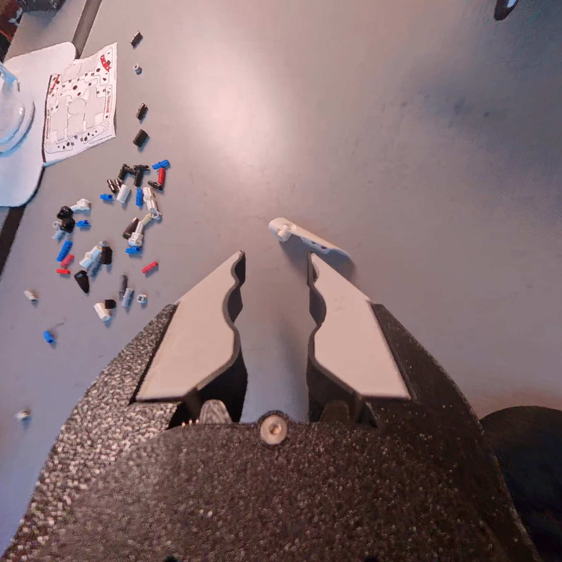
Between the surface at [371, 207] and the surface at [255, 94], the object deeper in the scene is the surface at [255, 94].
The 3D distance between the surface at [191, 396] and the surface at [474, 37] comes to 277 mm.
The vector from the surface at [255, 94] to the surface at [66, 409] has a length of 331 mm.
